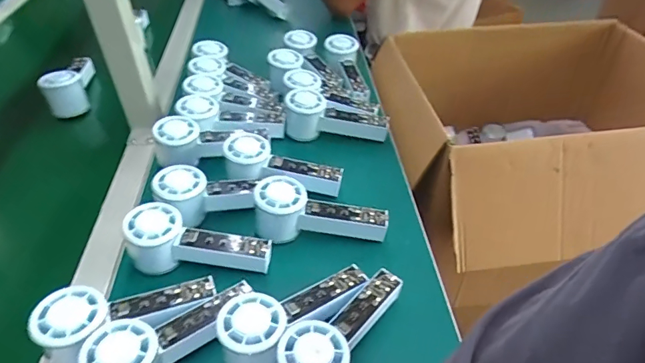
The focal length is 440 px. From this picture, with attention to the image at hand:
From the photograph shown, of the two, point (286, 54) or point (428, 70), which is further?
point (428, 70)

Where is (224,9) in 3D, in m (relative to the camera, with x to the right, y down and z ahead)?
(-0.232, -0.407, 1.034)

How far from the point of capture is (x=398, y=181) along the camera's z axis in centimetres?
66.1

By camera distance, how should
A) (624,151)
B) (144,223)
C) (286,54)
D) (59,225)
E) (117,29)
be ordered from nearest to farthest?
(144,223)
(117,29)
(624,151)
(286,54)
(59,225)

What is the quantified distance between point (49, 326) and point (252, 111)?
0.38 meters

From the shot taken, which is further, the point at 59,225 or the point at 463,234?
the point at 59,225

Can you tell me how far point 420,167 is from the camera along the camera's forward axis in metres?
0.93

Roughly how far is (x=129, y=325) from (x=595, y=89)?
133.5 cm

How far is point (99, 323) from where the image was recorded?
1.226 feet

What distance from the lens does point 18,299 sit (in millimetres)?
848

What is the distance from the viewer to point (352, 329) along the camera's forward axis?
1.255 ft

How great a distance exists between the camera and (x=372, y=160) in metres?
0.66

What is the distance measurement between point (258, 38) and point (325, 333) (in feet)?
2.58

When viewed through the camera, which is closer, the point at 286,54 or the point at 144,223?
the point at 144,223

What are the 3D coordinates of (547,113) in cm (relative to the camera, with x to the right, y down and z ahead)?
(70.4, -21.2, 136.4)

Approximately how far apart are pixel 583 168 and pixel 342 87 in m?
0.38

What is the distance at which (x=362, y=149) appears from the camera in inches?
25.92

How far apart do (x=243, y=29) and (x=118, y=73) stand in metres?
0.48

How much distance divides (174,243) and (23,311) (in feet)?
2.00

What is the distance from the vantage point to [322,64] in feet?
2.46

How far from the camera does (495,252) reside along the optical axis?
635 millimetres

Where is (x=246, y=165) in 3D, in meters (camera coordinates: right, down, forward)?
(-0.093, -0.019, 0.538)

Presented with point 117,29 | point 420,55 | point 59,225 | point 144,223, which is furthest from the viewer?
point 420,55
